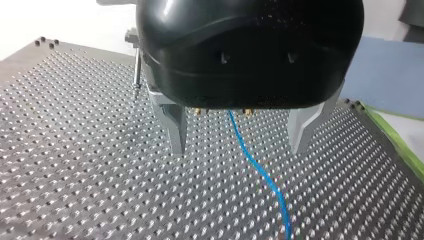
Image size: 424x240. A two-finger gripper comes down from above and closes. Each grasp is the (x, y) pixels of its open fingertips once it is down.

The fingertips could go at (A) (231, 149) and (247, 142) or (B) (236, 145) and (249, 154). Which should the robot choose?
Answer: A

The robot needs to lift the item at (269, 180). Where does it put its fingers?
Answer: [[232, 148], [250, 147]]

